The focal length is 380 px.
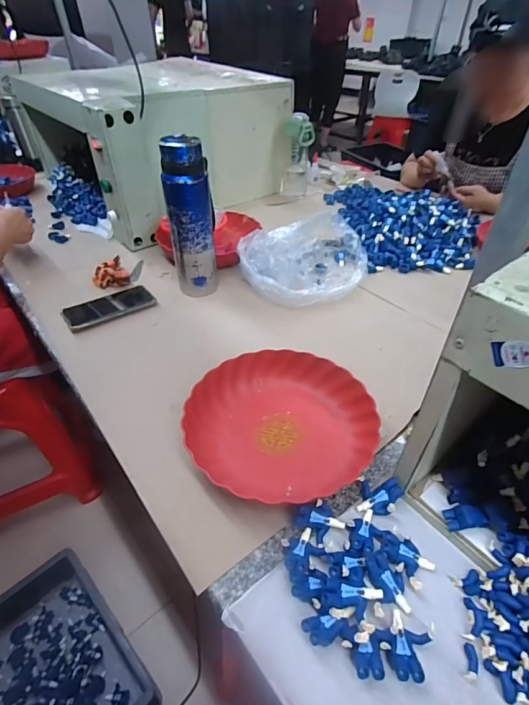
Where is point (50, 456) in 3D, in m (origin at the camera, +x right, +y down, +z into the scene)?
(-0.638, 0.313, 1.124)

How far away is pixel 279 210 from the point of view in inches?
46.17

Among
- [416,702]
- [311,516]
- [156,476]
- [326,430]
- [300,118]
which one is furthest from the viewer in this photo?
[300,118]

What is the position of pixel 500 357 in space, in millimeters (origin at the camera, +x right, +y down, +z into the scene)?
(174, 4, 277)

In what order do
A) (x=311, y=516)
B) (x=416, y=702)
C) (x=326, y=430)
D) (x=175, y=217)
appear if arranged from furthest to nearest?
(x=175, y=217), (x=326, y=430), (x=311, y=516), (x=416, y=702)

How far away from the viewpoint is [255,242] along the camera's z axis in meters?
0.77

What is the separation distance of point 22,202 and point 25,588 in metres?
1.07

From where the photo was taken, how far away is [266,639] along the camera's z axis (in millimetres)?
340

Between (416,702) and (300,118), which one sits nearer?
(416,702)

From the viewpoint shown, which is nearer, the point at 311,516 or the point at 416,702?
the point at 416,702

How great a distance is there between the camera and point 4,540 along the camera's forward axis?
1.14 m

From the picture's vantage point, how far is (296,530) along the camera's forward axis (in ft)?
1.36

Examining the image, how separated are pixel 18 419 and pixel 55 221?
546 mm

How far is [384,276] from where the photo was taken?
0.83m

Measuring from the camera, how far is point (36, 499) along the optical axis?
115.3 cm

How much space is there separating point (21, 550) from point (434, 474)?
1278mm

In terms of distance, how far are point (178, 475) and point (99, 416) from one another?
163 millimetres

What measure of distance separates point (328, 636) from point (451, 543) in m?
0.17

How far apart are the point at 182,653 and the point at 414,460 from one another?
2.880 feet

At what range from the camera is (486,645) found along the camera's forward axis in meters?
0.33

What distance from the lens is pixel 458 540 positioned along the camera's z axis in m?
0.40

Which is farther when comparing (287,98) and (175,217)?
(287,98)

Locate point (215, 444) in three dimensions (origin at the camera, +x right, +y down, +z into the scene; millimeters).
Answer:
(-64, 120, 488)
